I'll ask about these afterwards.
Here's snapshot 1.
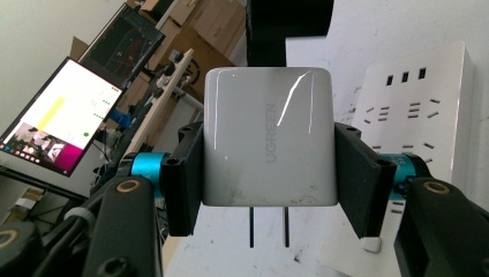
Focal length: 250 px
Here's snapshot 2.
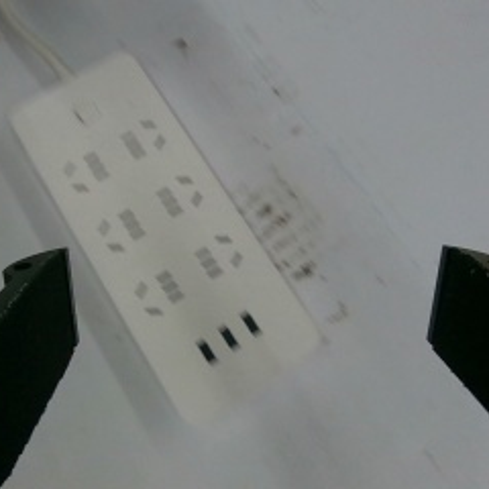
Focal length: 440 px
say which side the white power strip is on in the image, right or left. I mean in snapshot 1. right
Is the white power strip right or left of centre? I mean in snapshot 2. left
